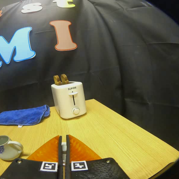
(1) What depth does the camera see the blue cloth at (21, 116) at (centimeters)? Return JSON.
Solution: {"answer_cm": 36.7}
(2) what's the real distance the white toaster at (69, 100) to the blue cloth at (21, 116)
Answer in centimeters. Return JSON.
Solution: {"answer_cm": 26.3}
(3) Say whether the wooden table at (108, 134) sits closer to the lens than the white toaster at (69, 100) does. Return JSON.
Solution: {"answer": true}
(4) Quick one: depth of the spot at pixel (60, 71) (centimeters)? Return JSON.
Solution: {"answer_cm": 61.9}
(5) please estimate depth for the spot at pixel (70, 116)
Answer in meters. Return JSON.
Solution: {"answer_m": 0.395}
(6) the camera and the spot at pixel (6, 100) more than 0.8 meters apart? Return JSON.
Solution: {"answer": false}
